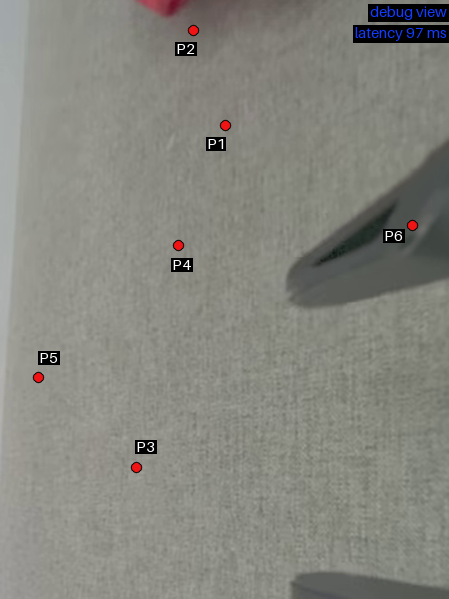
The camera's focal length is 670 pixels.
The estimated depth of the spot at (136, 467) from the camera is 0.230 m.
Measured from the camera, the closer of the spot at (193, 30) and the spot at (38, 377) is the spot at (193, 30).
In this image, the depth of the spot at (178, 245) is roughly 0.231 m.
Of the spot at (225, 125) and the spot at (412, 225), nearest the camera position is the spot at (412, 225).
